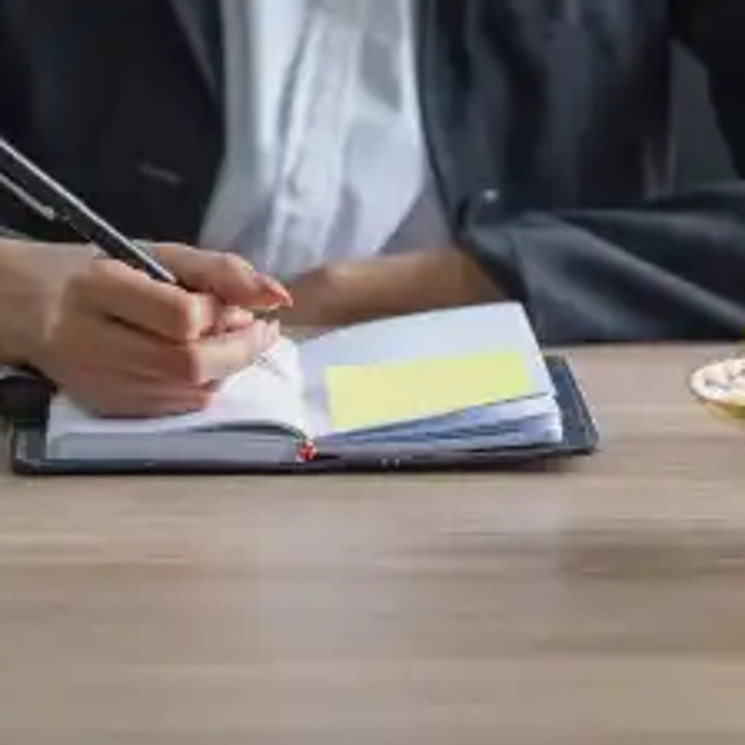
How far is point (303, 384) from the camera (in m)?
1.321
